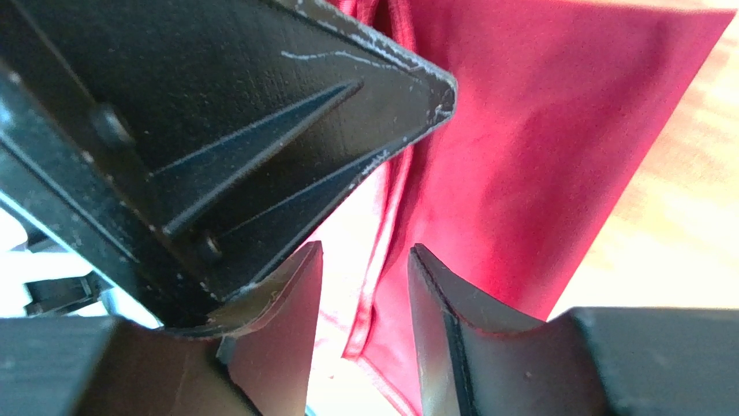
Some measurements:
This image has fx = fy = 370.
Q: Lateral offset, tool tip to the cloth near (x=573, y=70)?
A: Close to 0.07 m right.
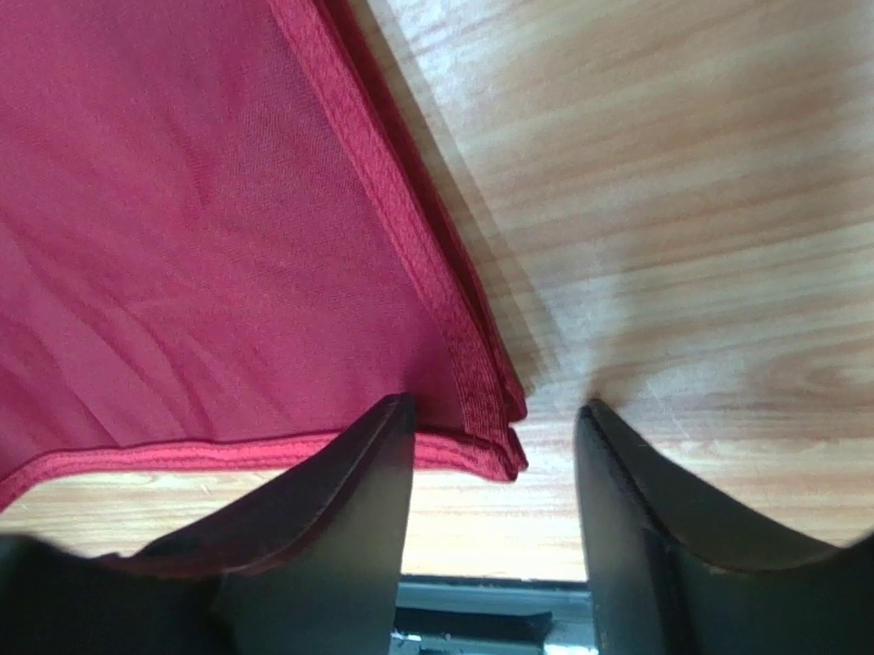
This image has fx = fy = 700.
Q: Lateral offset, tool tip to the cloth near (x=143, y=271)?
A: Close to 0.08 m left.
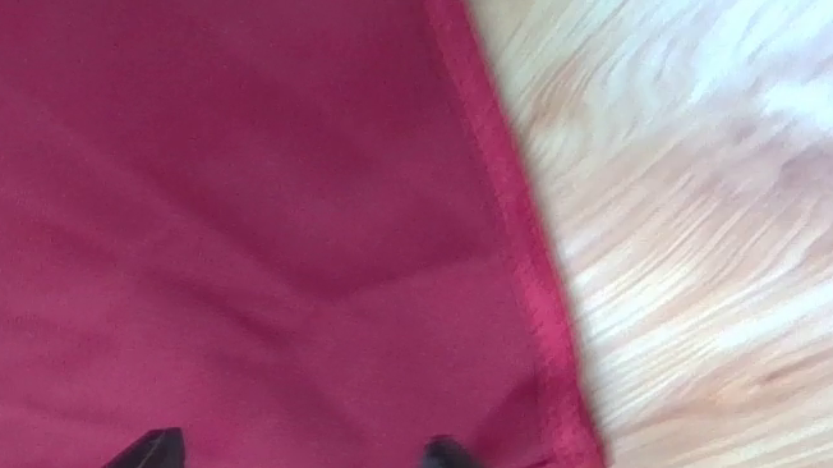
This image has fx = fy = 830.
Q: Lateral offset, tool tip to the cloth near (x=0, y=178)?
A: Close to 0.07 m left.
